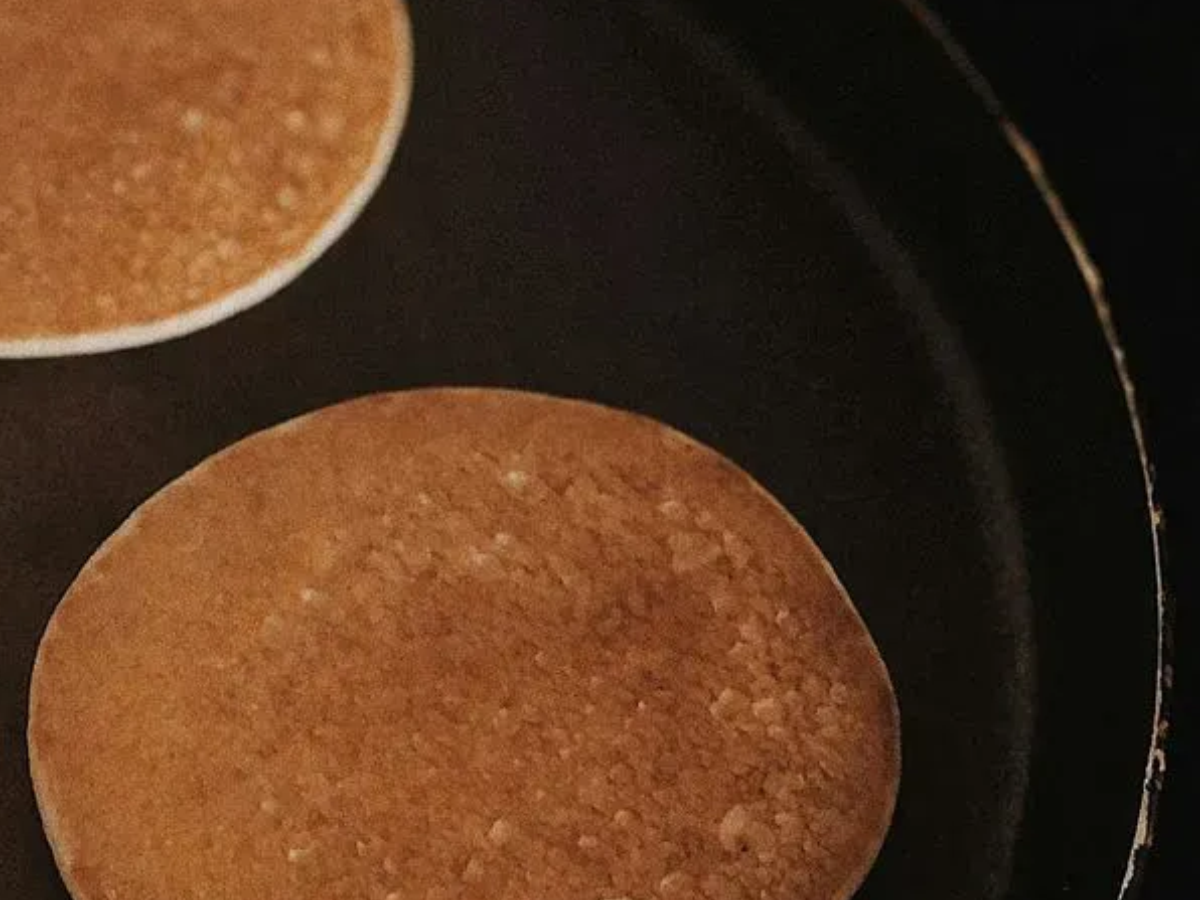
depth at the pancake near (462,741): 40.1 centimeters
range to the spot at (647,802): 39.8 centimeters
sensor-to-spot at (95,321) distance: 43.2 centimeters
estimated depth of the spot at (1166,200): 46.0 centimeters
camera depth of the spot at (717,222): 45.0 centimeters
